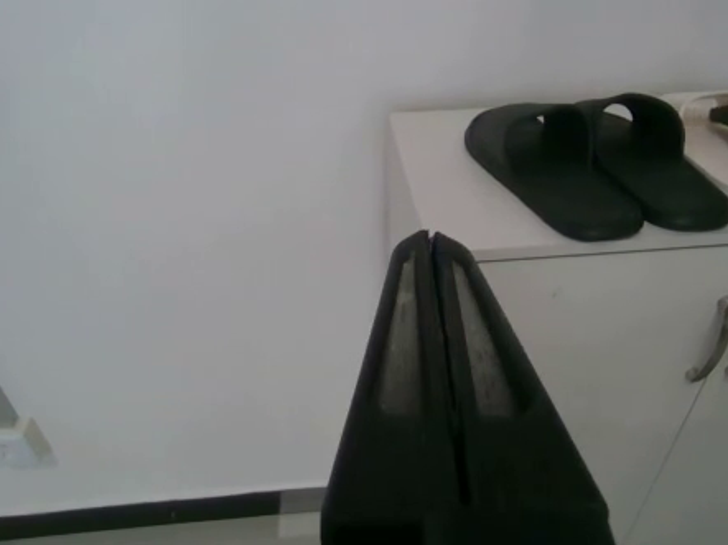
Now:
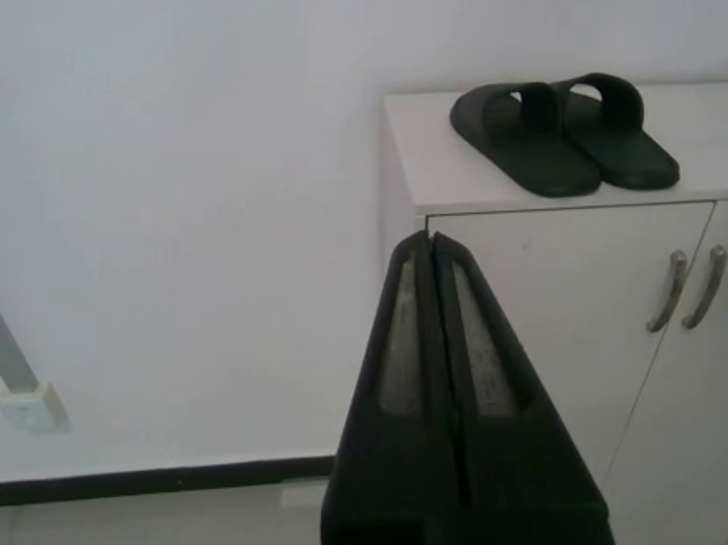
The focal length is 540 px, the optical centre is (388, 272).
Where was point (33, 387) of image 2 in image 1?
[13, 422]
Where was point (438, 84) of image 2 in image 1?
[451, 101]
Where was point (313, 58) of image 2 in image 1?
[312, 72]
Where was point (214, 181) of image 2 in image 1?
[205, 206]
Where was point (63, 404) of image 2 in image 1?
[45, 438]
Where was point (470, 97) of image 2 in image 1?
[488, 119]
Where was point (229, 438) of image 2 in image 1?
[224, 471]
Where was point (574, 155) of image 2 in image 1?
[610, 190]
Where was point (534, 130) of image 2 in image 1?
[562, 159]
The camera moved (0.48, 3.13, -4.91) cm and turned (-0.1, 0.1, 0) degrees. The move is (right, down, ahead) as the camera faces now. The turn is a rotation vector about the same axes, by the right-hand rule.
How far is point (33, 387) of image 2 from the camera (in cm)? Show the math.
Same point in image 1: (13, 422)
Lens distortion: small
Without the rotation = (13, 422) rotated by (0.1, -0.1, 0) degrees = (12, 421)
Parallax in y = 421 − 387 = 34 px
Pixels from centre = 421 − 272 = 149 px
Depth = (focal length × move down − pixels from centre × move ahead) ÷ parallax = (540 × 3.13 − 149 × (-4.91)) ÷ 34 = (1690.2 − (-731.59)) ÷ 34 = 2421.79 ÷ 34 = 71.2 cm
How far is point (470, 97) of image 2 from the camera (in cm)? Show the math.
Same point in image 1: (488, 119)
Lens distortion: small
Without the rotation = (488, 119) rotated by (0.1, -0.1, 0) degrees = (487, 118)
Parallax in y = 118 − 97 = 21 px
Pixels from centre = 118 − 272 = -154 px
Depth = (focal length × move down − pixels from centre × move ahead) ÷ parallax = (540 × 3.13 − (-154) × (-4.91)) ÷ 21 = (1690.2 − 756.14) ÷ 21 = 934.06 ÷ 21 = 44.5 cm
